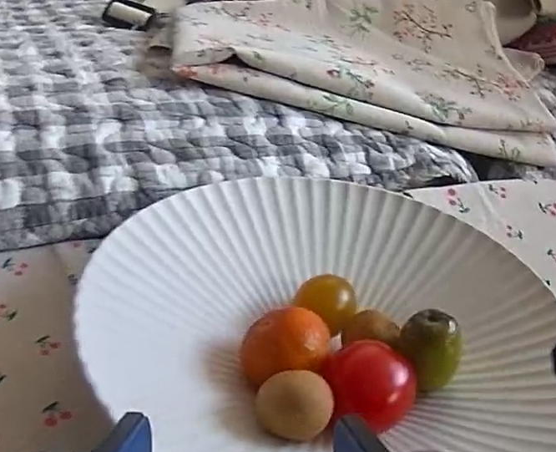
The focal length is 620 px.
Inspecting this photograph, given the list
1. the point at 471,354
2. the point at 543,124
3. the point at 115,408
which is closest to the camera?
the point at 115,408

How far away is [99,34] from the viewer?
1.665 feet

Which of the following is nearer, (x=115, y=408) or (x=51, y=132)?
(x=115, y=408)

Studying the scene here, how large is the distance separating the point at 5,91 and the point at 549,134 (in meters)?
0.419

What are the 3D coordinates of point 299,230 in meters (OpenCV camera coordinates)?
(0.011, 0.002, 0.319)

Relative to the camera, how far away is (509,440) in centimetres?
21.7

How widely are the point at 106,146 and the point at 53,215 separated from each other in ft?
0.175

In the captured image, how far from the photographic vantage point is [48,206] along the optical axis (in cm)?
31.6

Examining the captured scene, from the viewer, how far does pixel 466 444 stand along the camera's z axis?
8.71 inches

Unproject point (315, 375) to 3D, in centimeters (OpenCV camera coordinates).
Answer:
(1.4, 5.5, 22.4)

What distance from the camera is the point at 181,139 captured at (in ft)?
1.190

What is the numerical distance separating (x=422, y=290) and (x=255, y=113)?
0.541 feet

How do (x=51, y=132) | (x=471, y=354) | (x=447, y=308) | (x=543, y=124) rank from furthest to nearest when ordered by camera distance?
(x=543, y=124) > (x=51, y=132) > (x=447, y=308) > (x=471, y=354)

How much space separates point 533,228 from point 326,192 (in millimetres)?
157

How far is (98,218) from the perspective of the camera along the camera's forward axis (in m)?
0.325

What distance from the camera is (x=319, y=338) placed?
0.242m

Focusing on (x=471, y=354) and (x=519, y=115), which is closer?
(x=471, y=354)

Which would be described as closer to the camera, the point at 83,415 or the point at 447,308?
the point at 83,415

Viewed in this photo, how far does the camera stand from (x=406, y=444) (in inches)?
8.95

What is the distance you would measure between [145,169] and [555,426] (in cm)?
24.7

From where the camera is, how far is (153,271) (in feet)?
0.876

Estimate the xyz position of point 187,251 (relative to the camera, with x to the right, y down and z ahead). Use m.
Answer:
(-0.042, 0.011, 0.287)

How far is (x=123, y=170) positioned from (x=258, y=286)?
0.106m
